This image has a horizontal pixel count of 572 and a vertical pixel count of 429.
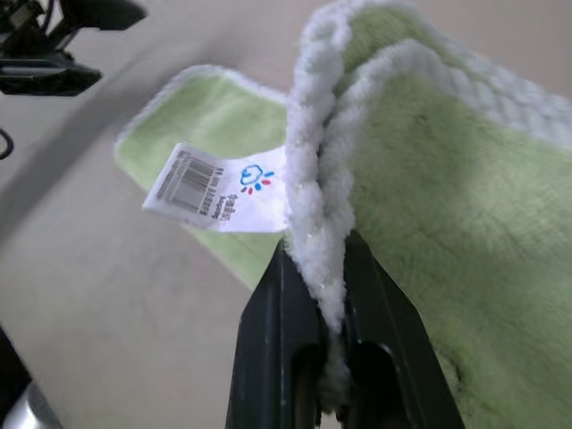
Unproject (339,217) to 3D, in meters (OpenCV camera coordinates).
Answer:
(0.011, 0.001, 0.070)

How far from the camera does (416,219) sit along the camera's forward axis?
9.7 centimetres

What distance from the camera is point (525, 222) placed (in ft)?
0.315

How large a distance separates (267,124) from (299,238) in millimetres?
180

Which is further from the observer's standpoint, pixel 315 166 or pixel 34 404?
pixel 34 404

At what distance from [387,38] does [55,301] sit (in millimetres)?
269

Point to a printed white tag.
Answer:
(219, 196)

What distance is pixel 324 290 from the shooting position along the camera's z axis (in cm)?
6.4

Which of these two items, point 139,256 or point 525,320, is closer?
point 525,320

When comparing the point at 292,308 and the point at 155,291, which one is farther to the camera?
the point at 155,291

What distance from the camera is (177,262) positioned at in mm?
222

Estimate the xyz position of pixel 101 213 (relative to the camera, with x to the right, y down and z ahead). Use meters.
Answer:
(-0.139, -0.001, 0.272)

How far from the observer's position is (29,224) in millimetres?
302

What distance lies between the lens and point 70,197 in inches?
11.67

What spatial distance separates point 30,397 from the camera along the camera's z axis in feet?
0.692

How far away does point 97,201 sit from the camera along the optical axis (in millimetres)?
281

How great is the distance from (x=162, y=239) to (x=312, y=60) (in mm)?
187

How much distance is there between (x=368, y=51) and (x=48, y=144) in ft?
1.192
